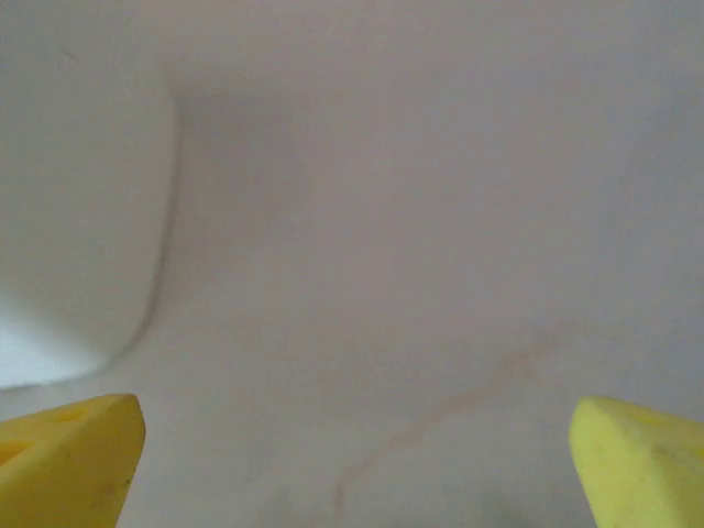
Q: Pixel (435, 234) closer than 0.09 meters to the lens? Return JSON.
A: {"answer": false}
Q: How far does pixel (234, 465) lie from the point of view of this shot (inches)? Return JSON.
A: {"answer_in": 5.9}
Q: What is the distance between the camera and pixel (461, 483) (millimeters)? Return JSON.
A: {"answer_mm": 140}
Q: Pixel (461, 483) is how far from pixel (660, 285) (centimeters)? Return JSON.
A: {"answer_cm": 11.4}
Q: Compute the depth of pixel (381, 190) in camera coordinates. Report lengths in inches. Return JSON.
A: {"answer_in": 8.5}
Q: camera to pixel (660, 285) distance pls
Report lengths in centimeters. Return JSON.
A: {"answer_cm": 17.3}
